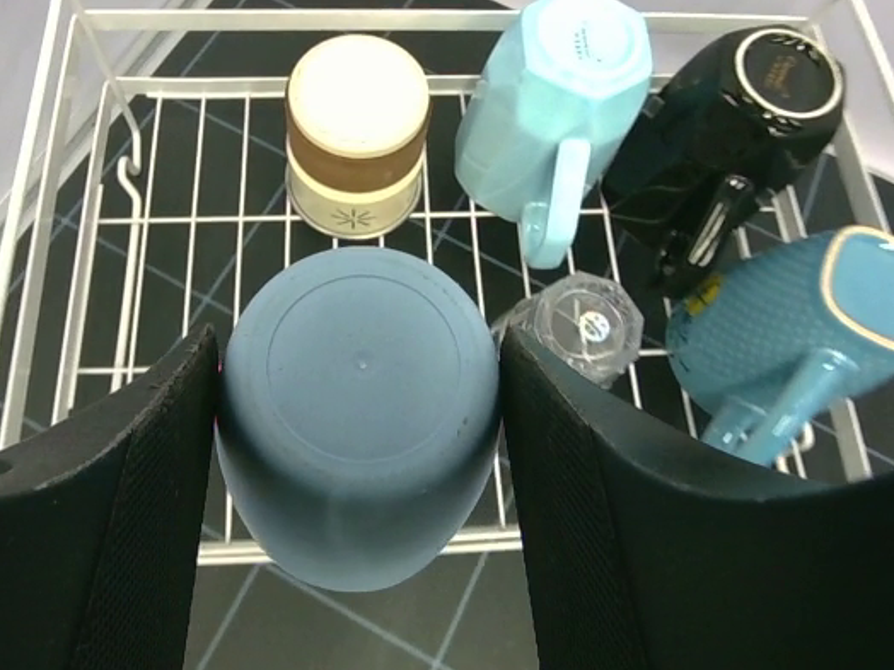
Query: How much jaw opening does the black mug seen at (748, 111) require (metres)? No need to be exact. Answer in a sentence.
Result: To fit around the black mug seen at (748, 111), the fingers should spread 0.07 m.
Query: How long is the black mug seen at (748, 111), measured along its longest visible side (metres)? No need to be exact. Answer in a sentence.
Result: The object referred to as the black mug seen at (748, 111) is roughly 0.13 m long.
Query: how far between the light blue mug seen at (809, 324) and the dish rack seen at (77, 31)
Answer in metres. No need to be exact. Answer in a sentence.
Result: The real-world distance between the light blue mug seen at (809, 324) and the dish rack seen at (77, 31) is approximately 0.36 m.
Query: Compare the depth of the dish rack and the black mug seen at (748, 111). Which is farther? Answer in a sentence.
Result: Seen from the camera, of the dish rack and the black mug seen at (748, 111) the further one is the dish rack.
